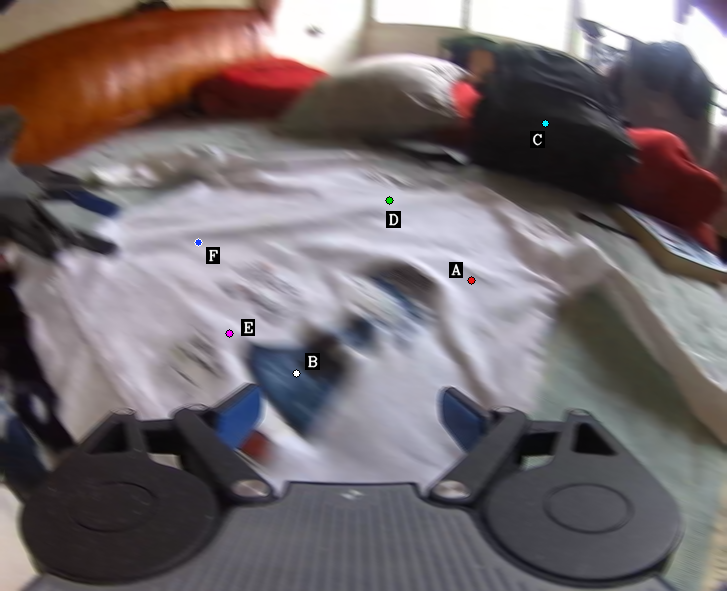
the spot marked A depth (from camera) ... 0.258 m
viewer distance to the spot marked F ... 0.292 m
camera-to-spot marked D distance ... 0.377 m
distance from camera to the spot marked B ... 0.188 m
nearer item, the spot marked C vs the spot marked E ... the spot marked E
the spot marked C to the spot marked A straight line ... 0.403 m
